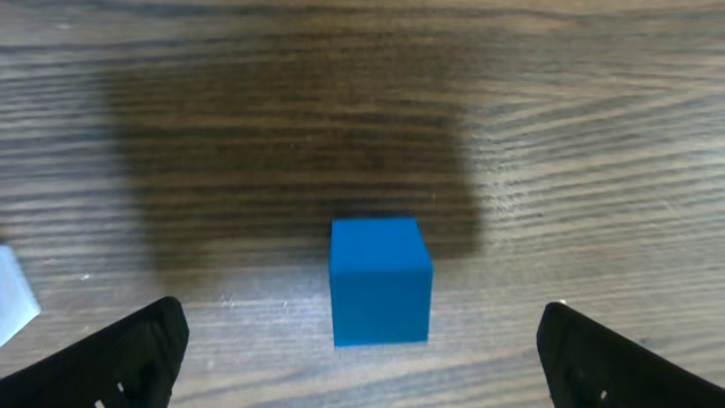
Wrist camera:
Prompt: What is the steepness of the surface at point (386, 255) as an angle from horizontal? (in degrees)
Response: 88

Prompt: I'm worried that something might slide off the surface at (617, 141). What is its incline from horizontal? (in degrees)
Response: 0

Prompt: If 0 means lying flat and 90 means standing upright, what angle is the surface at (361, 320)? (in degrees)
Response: 1

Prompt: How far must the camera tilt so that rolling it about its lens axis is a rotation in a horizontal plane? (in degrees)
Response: 23

